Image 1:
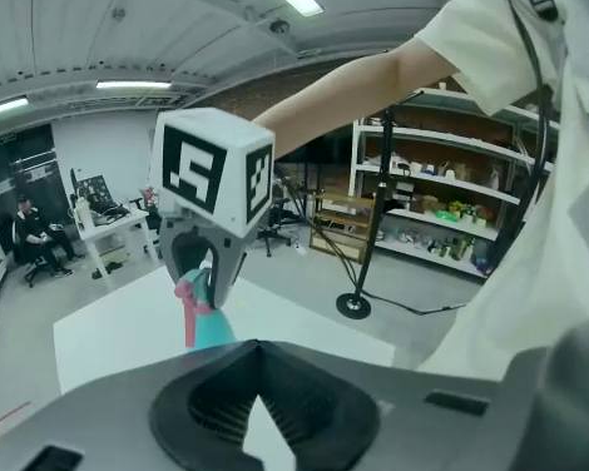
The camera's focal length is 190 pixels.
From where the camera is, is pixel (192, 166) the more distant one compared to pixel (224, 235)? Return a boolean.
false

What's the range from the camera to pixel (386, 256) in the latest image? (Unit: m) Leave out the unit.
2.57

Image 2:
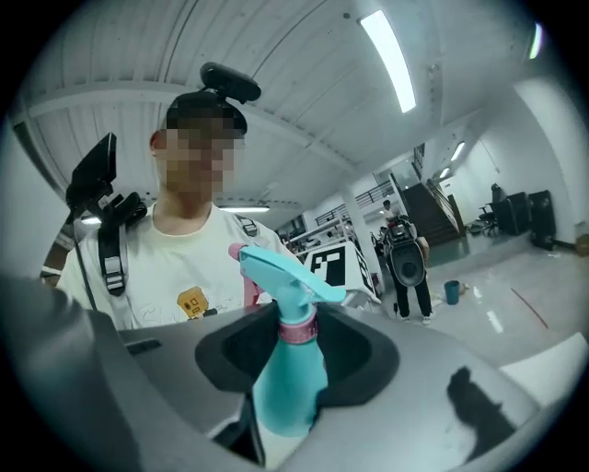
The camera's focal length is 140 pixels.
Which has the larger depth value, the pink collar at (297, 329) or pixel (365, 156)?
pixel (365, 156)

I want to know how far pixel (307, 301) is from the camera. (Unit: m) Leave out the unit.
0.09

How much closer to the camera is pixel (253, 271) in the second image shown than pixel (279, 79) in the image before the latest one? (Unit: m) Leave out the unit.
2.74

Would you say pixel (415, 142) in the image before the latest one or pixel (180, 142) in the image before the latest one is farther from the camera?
pixel (415, 142) in the image before the latest one

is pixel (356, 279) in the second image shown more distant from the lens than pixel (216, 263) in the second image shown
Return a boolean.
false

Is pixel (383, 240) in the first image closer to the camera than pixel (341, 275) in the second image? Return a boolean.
false

